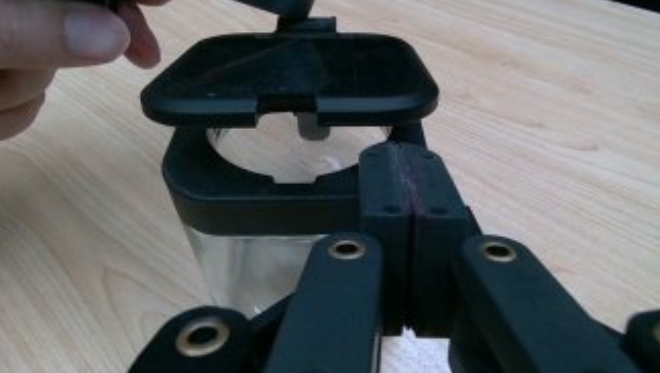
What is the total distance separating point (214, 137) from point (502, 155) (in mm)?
170

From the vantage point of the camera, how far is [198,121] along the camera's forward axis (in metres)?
0.118

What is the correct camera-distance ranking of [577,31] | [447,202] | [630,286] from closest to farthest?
[447,202] < [630,286] < [577,31]

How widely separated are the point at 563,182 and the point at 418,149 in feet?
0.518

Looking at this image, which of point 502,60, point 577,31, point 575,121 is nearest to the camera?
point 575,121

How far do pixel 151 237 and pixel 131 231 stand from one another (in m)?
0.011

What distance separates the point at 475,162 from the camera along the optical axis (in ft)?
0.782

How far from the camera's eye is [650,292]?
0.586 ft

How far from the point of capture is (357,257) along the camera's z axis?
7.1 centimetres

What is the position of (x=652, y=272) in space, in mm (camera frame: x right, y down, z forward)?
(142, 38, 186)

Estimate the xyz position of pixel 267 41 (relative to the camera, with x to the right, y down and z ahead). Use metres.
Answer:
(-0.021, -0.050, 0.153)

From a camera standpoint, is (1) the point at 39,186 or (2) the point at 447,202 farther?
(1) the point at 39,186

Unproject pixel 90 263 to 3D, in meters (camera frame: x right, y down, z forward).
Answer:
(-0.103, 0.033, 0.199)

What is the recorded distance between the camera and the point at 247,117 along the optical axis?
118 millimetres

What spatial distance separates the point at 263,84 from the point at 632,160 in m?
0.220

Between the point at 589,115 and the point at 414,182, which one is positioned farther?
the point at 589,115

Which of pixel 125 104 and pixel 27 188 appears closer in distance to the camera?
pixel 27 188

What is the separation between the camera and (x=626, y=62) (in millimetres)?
311

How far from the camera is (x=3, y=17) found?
0.120 metres

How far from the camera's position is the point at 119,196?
0.228 metres

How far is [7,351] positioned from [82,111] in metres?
0.156

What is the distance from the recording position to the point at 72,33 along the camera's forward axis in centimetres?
12.7

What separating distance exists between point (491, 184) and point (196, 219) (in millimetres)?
162
